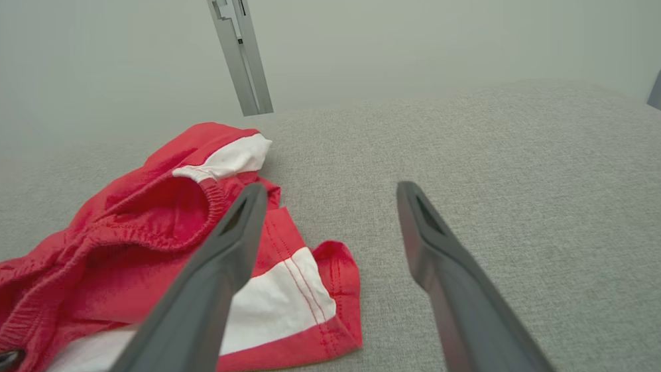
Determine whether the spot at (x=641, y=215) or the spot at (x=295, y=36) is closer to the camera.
The spot at (x=641, y=215)

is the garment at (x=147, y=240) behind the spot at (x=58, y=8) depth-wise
No

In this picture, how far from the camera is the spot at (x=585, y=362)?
About 16.8 centimetres

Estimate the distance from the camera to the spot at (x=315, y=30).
About 66.9 centimetres

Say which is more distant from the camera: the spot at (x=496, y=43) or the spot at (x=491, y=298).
The spot at (x=496, y=43)

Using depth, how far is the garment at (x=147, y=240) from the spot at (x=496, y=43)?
About 74.9 centimetres

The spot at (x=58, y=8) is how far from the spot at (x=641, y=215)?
About 97.0 centimetres

